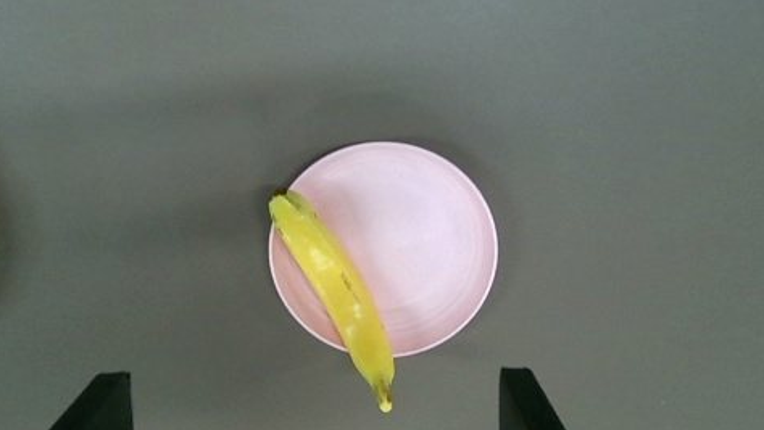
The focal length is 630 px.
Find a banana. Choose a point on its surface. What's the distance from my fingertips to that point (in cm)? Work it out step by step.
Where the fingertips would meet: at (315, 380), depth ~ 16.4 cm
Banana: at (332, 293), depth ~ 52.5 cm
Forward = object depth - fingertip depth = 52.5 - 16.4 = 36.1 cm
Right of the fingertips ~ -1.0 cm
Down from the fingertips ~ 5.8 cm
Distance = sqrt(forward**2 + right**2 + down**2) = sqrt(36.1**2 + (-1.0)**2 + 5.8**2) = 36.6 cm
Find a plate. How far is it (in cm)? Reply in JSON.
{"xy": [421, 229], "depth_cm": 55.1}
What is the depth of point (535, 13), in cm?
51.2
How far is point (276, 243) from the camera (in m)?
0.543
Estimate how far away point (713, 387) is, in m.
0.579
